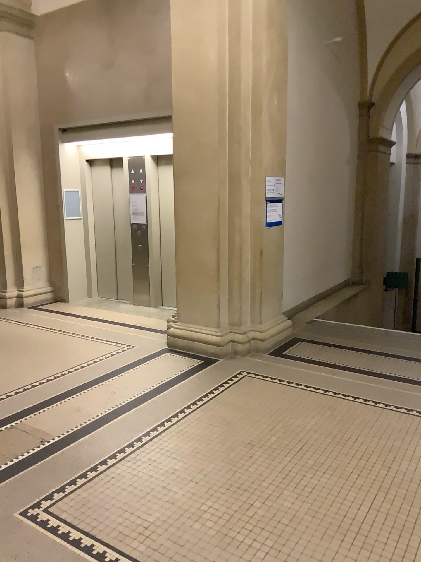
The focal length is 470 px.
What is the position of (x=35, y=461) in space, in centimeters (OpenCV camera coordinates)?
(-108, 115, 287)

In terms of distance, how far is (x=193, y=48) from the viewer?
14.7 ft

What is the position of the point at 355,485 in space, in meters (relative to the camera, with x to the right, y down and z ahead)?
(0.81, 1.17, 2.60)

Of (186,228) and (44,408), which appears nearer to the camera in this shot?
(44,408)

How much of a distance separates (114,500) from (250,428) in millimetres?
1114

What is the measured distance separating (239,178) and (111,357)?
2.23 metres

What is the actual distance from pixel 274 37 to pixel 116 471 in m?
4.21

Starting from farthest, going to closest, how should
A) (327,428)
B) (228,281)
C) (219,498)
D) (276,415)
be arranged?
(228,281) > (276,415) > (327,428) > (219,498)

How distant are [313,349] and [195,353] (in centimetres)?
124

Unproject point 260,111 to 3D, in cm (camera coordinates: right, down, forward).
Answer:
(51, -163, 467)

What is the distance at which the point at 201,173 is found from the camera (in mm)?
4629

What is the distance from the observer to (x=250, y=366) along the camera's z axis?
14.6 ft

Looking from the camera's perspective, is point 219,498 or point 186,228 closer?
point 219,498

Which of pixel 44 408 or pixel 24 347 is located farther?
pixel 24 347

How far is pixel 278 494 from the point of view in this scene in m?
2.54

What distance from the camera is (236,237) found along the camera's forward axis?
4.79 meters

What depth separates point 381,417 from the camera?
3.39m

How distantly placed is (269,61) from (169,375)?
3.24 metres

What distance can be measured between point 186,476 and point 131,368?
6.07 ft

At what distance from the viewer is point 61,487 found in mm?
2611

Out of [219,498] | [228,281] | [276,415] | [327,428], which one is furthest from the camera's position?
[228,281]

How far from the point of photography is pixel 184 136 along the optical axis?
466cm

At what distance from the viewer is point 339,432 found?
318cm
